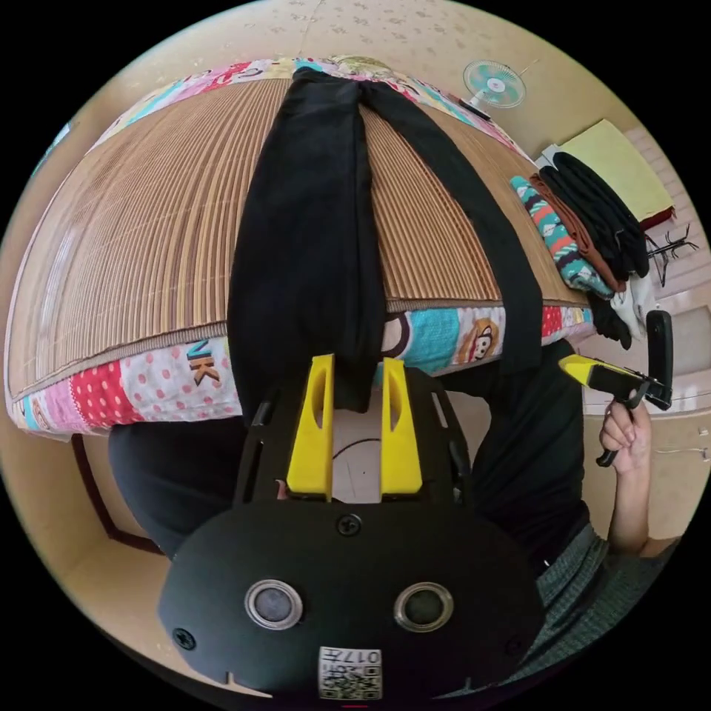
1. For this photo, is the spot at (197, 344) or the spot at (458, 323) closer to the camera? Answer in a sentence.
The spot at (197, 344) is closest.
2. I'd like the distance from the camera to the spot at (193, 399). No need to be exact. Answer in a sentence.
It's roughly 0.16 m from the lens.
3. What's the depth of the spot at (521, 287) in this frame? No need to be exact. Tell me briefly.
Approximately 0.25 m.
